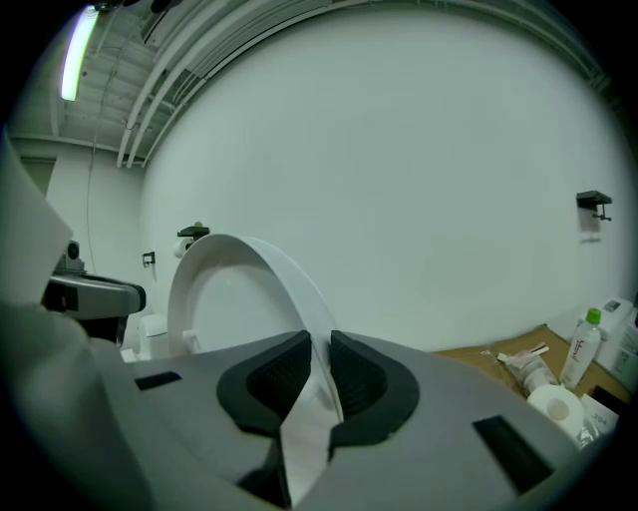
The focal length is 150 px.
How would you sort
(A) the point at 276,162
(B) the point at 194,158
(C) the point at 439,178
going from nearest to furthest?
1. (C) the point at 439,178
2. (A) the point at 276,162
3. (B) the point at 194,158

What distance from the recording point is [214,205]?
56.4 cm

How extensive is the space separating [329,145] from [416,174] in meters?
0.25

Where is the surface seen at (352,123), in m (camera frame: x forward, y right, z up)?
(0.350, 0.093, 0.393)

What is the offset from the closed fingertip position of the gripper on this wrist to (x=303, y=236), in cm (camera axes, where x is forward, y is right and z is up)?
(31.9, -4.2, 11.3)

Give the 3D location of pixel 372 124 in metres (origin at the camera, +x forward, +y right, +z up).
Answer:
(0.332, 0.147, 0.377)

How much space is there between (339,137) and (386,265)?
15.22 inches

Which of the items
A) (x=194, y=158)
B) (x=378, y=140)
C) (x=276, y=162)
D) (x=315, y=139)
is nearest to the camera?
(x=378, y=140)

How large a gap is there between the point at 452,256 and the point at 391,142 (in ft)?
1.10

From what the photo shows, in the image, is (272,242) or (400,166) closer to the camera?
(400,166)

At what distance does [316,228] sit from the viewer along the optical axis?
1.345 ft

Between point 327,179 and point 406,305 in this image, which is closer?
point 406,305

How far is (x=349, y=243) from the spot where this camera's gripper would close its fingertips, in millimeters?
301

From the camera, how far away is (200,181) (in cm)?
60.7

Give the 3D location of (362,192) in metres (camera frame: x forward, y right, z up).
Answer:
(0.361, 0.107, 0.167)

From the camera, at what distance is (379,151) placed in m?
0.34

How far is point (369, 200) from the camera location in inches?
14.05

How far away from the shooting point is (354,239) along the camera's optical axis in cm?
37.7

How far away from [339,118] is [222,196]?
531 mm

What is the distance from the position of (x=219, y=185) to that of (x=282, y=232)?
0.42 meters

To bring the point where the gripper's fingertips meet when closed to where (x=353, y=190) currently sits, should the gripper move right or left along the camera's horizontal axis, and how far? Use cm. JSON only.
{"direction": "right", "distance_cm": 9.3}

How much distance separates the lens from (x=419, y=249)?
0.32 metres

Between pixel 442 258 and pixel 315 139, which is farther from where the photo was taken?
pixel 315 139

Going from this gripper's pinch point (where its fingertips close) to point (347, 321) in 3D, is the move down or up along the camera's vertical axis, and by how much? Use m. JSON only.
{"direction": "down", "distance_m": 0.128}

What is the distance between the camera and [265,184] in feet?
1.51

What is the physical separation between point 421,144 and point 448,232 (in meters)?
0.24

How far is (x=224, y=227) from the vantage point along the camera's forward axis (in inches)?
21.44
